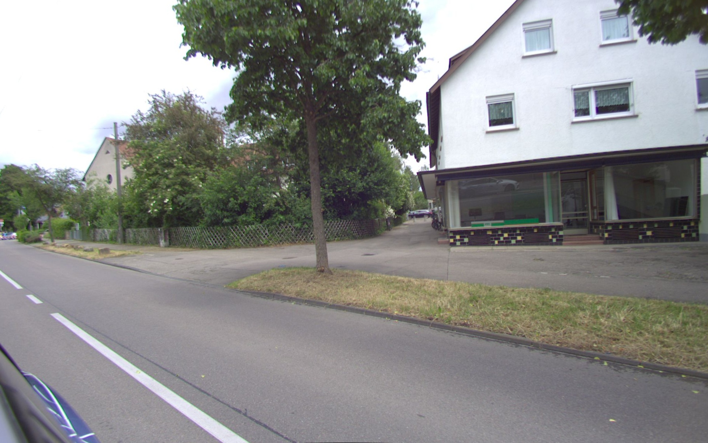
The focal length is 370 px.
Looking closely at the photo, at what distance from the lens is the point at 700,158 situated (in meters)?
11.9

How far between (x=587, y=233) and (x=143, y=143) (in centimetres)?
2310

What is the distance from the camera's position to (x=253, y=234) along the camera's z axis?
64.5 feet

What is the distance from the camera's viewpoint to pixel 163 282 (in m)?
10.8

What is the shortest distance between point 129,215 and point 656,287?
98.0 feet

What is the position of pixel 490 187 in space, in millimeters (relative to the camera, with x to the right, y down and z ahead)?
(7568, -1702, 19519)

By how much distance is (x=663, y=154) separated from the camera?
464 inches

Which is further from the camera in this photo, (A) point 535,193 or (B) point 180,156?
(B) point 180,156

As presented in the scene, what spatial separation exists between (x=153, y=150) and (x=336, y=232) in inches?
459

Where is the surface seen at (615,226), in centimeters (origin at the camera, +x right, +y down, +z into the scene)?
(919, 20, 1268)

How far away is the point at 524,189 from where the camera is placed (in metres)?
19.1

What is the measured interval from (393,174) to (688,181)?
1379cm

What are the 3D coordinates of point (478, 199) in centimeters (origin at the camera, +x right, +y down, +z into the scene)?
(694, -106, 1963)

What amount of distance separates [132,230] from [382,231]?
61.3 feet

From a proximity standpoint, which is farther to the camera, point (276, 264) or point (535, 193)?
point (535, 193)

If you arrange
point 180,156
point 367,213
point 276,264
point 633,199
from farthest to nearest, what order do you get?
point 367,213 → point 180,156 → point 633,199 → point 276,264

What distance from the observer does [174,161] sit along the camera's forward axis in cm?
2046

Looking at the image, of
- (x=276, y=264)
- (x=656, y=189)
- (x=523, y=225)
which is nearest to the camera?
(x=276, y=264)

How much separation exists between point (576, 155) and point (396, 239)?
10596 millimetres

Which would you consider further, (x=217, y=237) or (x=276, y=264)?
(x=217, y=237)

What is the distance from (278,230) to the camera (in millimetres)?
19731

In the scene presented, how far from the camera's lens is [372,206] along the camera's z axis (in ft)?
81.9

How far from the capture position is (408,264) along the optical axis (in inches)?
406
